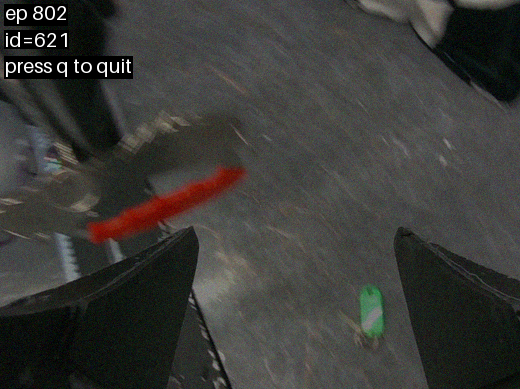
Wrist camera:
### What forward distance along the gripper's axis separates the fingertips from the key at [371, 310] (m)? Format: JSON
{"result_m": 0.055}

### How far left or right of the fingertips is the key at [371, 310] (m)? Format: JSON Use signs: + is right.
{"right_m": 0.077}

